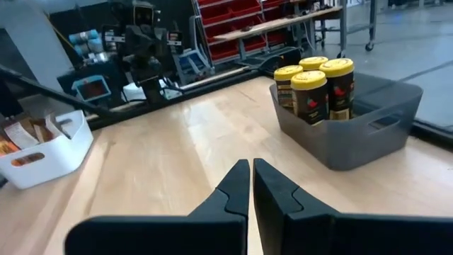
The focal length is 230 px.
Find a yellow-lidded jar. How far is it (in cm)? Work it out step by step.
Location: (310, 93)
Edges: (293, 99), (328, 96)
Apparent size = sqrt((328 - 293)^2 + (99 - 96)^2) = 35 px
True size: about 5.0 cm
Depth = focal length * true size / apparent size = 230 * 5.0 / 35 = 32.9 cm
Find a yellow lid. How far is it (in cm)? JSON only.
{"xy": [337, 67], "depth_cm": 33.5}
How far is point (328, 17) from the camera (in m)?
3.421
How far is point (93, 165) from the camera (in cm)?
49.1
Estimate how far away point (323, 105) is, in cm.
33.8
